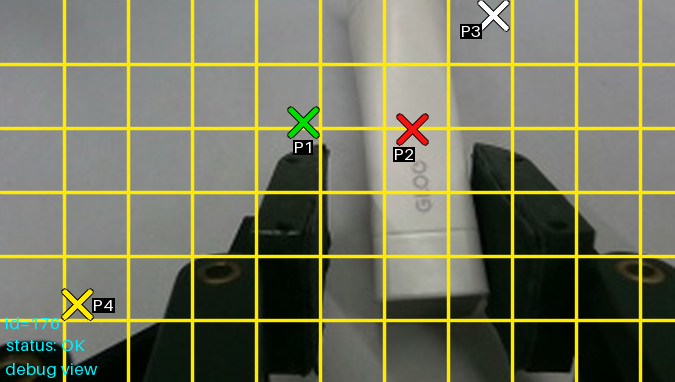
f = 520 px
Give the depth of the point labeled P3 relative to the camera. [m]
0.142

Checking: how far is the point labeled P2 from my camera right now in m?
0.101

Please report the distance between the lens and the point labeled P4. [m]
0.112

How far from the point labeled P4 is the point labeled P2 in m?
0.079

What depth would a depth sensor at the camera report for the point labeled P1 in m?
0.130

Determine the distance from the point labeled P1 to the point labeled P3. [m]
0.063

